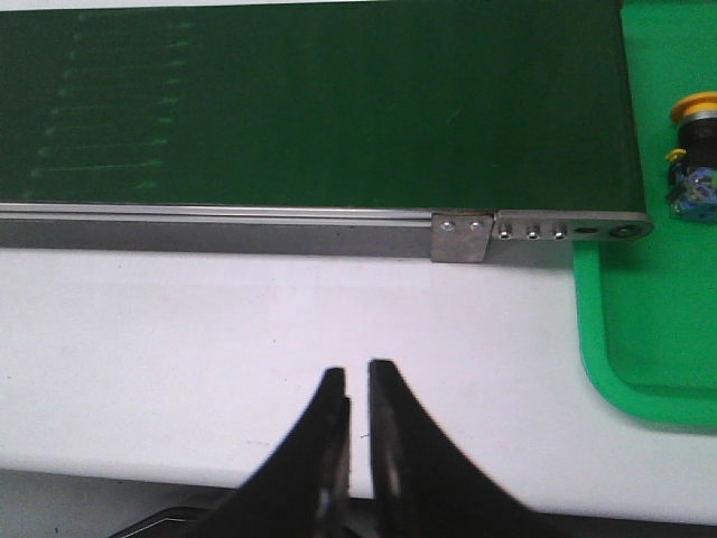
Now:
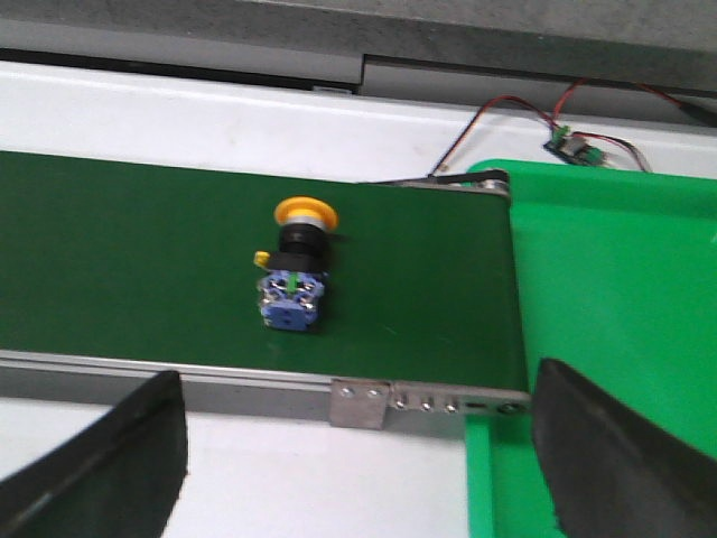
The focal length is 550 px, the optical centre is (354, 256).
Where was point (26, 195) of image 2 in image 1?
[112, 54]
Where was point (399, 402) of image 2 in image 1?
[504, 233]
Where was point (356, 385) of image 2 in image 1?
[458, 217]
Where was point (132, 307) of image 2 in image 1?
[230, 157]
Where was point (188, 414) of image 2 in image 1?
[296, 257]
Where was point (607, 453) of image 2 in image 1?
on the gripper
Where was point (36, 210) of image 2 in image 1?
[124, 68]
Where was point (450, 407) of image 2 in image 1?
[559, 234]
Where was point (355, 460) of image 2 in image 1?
[459, 292]
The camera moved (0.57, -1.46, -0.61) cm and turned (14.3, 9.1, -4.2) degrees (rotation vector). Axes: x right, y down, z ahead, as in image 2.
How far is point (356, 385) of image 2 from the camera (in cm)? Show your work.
Same point in image 1: (458, 217)
Lens distortion: small
Corrected for the turn = (458, 217) rotated by (-14.3, -9.1, 4.2) degrees = (367, 360)
Disparity in y = 360 - 385 = -25 px
Pixels from centre = 360 - 256 = 104 px
Depth = (focal length * move down - pixels from centre * move ahead) / disparity = (550 * (-1.46) - 104 * (-0.61)) / (-25) = (-803 - (-63.44)) / (-25) = -739.56 / (-25) = 29.6 cm
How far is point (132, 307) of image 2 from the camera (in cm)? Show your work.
Same point in image 1: (230, 157)
Lens distortion: small
Corrected for the turn = (230, 157) rotated by (-14.3, -9.1, 4.2) degrees = (139, 282)
Disparity in y = 282 - 307 = -25 px
Pixels from centre = 282 - 256 = 26 px
Depth = (focal length * move down - pixels from centre * move ahead) / disparity = (550 * (-1.46) - 26 * (-0.61)) / (-25) = (-803 - (-15.86)) / (-25) = -787.14 / (-25) = 31.5 cm
